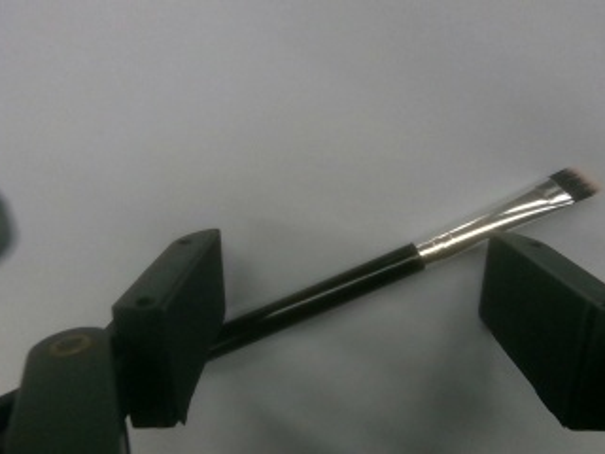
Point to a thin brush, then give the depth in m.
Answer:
(405, 256), 0.112 m

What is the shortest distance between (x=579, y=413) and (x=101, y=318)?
118mm

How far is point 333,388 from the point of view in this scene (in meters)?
0.116

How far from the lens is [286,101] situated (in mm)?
120

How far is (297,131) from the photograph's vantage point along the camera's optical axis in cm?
12.0

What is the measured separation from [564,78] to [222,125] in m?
0.100

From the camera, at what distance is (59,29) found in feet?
0.414

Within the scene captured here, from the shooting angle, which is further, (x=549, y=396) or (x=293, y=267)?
(x=293, y=267)

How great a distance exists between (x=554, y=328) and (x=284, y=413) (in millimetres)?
77

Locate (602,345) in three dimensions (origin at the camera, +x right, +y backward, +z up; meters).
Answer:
(0.046, -0.062, -0.018)

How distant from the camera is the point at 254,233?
120 mm

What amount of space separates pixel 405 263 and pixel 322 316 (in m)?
0.028

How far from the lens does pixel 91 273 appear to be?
0.402 feet

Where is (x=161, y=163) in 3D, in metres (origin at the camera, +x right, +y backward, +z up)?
(-0.041, -0.122, 0.019)

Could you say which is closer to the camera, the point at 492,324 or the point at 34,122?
the point at 492,324

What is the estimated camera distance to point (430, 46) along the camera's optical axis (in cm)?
11.8

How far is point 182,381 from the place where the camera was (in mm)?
71
